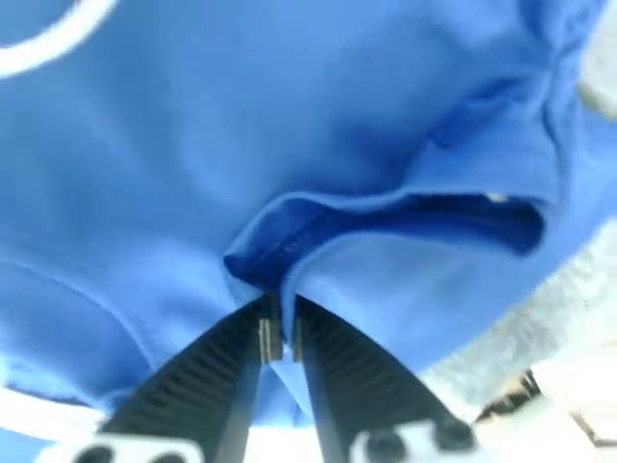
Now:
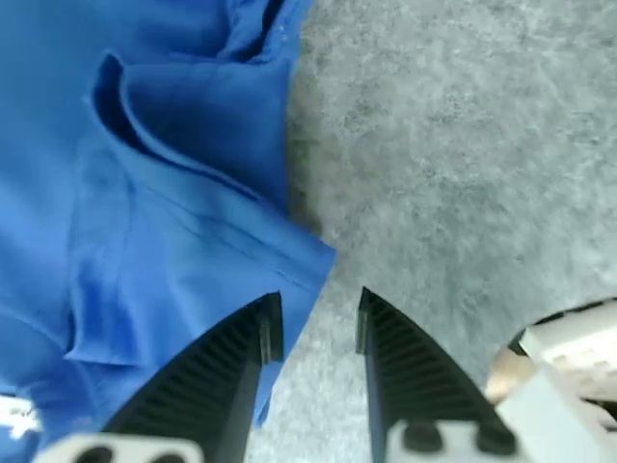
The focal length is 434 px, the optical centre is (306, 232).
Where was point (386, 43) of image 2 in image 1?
[587, 84]
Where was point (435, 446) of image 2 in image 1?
on the gripper
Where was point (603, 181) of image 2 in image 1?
out of view
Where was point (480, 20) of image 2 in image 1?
out of view
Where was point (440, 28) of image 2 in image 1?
out of view
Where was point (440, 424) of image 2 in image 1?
on the gripper
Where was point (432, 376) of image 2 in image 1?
on the gripper
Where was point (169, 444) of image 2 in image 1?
on the gripper
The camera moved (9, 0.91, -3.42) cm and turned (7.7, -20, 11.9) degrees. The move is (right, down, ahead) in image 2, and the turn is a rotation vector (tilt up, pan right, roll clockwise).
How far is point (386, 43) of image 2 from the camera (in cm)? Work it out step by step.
Match in image 1: (587, 84)
Lens distortion: small
Corrected for the turn = (587, 84) rotated by (-7.7, 20, -11.9) degrees = (801, 19)
Disparity in x = 801 - 386 = 415 px
Pixels from centre = 801 - 306 = 495 px
Depth = (focal length * move right - pixels from centre * move ahead) / disparity = (434 * 9 - 495 * (-3.42)) / 415 = (3906 - (-1692.9)) / 415 = 5598.9 / 415 = 13.5 cm
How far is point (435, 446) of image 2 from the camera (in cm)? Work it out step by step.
Match in image 1: it moves with the camera, so can't triangulate
Depth ≈ 7.3 cm
